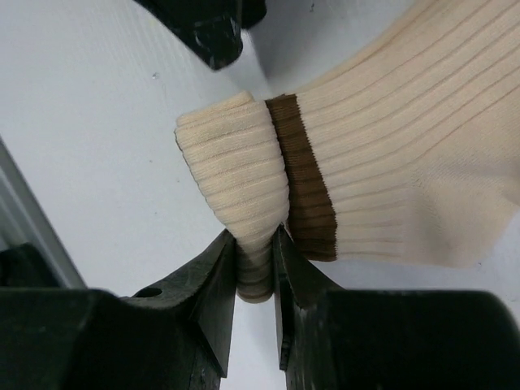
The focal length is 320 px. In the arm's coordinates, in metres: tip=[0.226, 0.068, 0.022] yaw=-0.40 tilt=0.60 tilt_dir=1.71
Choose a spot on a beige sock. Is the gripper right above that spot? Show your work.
Beige sock: at (400, 145)
Where the gripper would land: (266, 218)
Error right in the picture ≈ 0.057 m
Error up in the picture ≈ 0.044 m
Picture right, in the arm's axes = (cos(yaw), sin(yaw)) = (cos(-0.40), sin(-0.40)) = (0.921, -0.389)
Picture up, in the arm's axes = (-sin(yaw), cos(yaw)) = (0.389, 0.921)
Move = error right × picture right + error up × picture up = 0.057 × (0.921, -0.389) + 0.044 × (0.389, 0.921) = (0.070, 0.018) m
New position = tip + move = (0.226, 0.068) + (0.070, 0.018) = (0.296, 0.086) m
Distance to move = √(0.070² + 0.018²) = 0.072 m
Lined up (within 0.02 m)? 0.072 ≥ 0.02, so no
